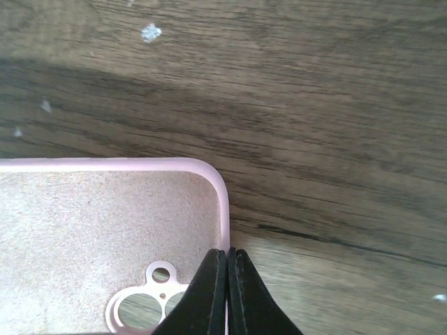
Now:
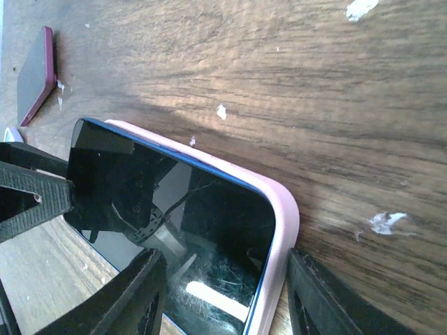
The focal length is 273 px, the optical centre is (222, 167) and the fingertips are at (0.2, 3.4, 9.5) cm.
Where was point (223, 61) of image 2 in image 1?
[41, 56]
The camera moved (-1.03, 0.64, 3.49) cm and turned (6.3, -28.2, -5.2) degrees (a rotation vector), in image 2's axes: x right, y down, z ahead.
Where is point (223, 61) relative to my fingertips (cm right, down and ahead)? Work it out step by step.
In image 1: (41, 56)
Lens distortion: small
Corrected for the turn = (41, 56) rotated by (-6.3, 28.2, 5.2) degrees = (206, 97)
Parallax in y = 97 - 61 = 36 px
Pixels from centre = 97 - 167 = -70 px
Depth = (focal length × move down - pixels from centre × move ahead) / parallax = (273 × 0.64 - (-70) × 3.49) / 36 = (174.72 - (-244.3)) / 36 = 419.02 / 36 = 11.6 cm
Right of the camera = (x - centre x) × depth / focal length = (223 - 222) × 11.6 / 273 = 0.0 cm
Down from the camera = (y - centre y) × depth / focal length = (61 - 167) × 11.6 / 273 = -4.5 cm
Offset = (right, down, depth) - fingertips = (0.0, -4.5, 11.6) - (0.2, 3.4, 9.5) = (-0.2, -7.9, 2.1) cm
Would closing now pinch that exact spot? no
